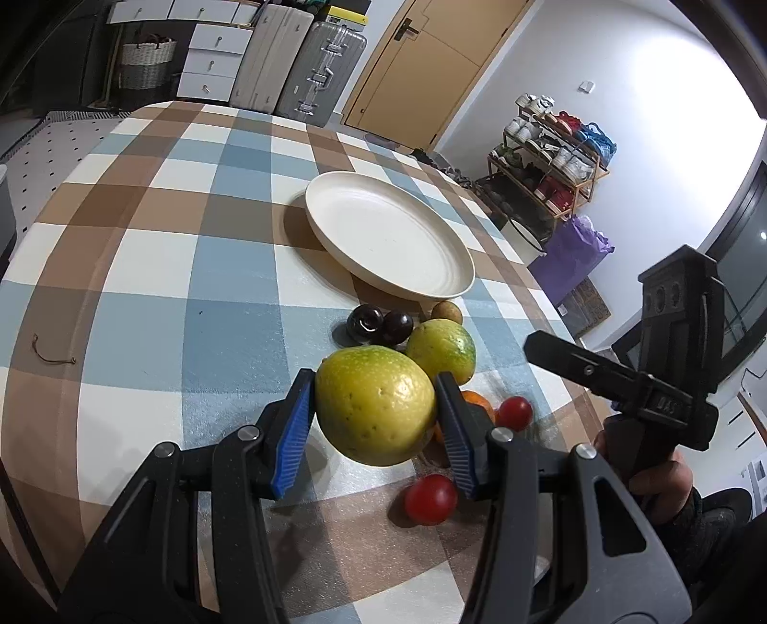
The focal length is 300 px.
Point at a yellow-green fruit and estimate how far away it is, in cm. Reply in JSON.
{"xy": [374, 399], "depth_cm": 9.5}
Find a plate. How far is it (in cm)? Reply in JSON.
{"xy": [379, 230], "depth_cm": 31.7}
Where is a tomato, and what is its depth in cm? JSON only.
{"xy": [432, 497], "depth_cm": 12.9}
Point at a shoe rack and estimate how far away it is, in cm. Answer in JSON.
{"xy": [584, 189], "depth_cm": 124.3}
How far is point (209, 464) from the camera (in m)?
0.065
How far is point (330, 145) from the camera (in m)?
0.445
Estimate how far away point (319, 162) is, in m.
0.381
